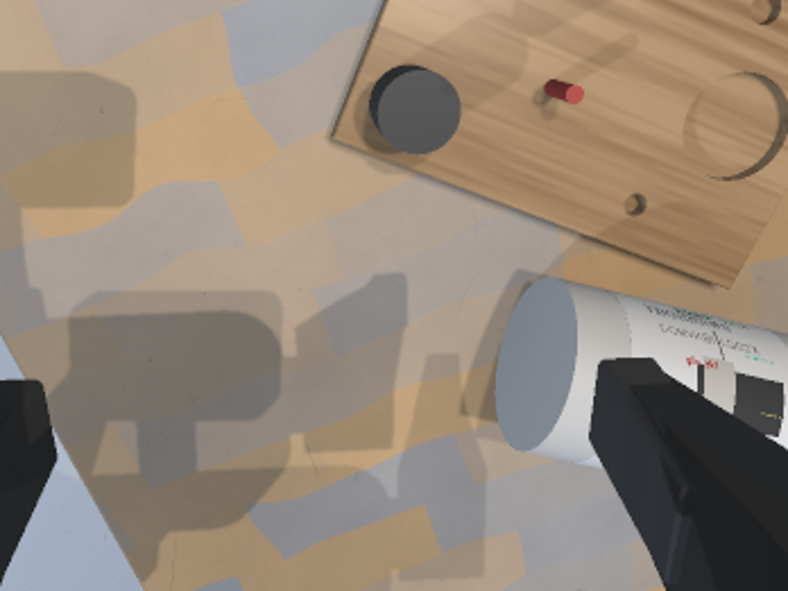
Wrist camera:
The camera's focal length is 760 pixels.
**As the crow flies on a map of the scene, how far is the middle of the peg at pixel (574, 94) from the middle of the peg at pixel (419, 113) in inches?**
1.6

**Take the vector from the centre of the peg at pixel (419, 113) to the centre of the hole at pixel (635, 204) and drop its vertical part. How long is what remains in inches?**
2.9

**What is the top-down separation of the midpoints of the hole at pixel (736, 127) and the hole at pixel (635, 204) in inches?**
1.4

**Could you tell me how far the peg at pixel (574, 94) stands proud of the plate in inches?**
0.6

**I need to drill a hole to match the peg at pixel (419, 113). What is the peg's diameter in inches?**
0.8

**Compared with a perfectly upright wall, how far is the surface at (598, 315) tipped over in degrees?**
28

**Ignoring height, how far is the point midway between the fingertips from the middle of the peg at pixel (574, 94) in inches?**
3.2

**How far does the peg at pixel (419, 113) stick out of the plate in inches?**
0.7

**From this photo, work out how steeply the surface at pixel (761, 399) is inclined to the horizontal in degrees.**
30

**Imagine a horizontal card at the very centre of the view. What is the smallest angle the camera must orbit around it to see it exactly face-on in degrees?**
23

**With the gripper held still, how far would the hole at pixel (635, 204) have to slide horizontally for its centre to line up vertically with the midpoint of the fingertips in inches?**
3.8

